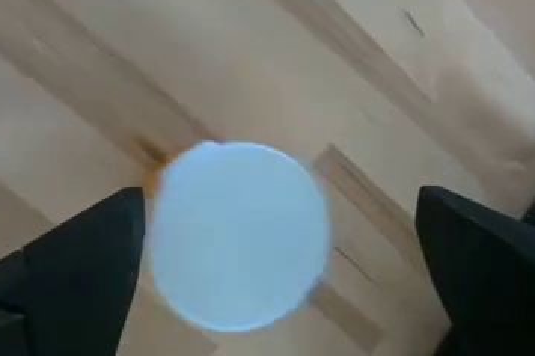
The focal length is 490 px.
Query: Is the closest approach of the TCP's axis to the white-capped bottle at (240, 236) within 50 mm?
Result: yes
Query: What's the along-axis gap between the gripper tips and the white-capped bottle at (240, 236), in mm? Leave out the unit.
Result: 19
